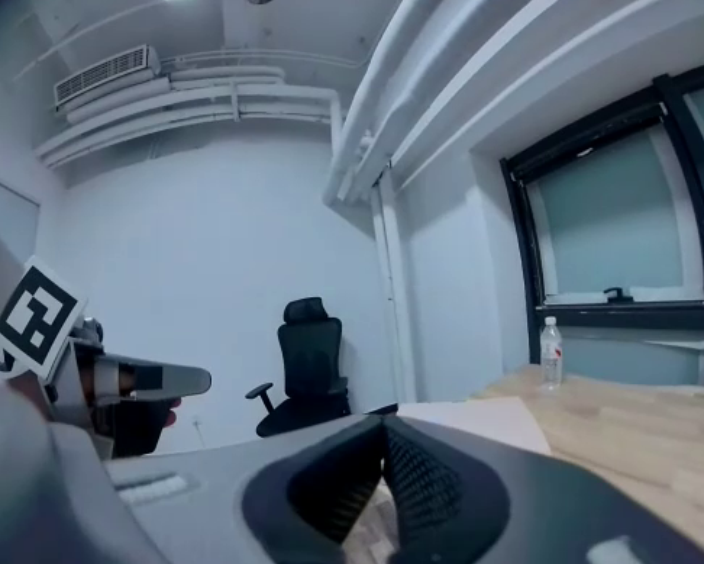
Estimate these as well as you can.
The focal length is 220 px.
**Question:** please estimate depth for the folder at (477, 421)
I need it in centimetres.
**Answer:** Roughly 37.7 cm

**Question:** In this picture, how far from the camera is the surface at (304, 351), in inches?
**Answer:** Roughly 62.7 in

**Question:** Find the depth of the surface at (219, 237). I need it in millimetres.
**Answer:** Roughly 1701 mm

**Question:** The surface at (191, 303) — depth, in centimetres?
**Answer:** Roughly 157.5 cm

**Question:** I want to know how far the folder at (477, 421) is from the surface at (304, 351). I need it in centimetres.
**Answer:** Roughly 138.8 cm

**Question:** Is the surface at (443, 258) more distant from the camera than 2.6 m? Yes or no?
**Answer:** No

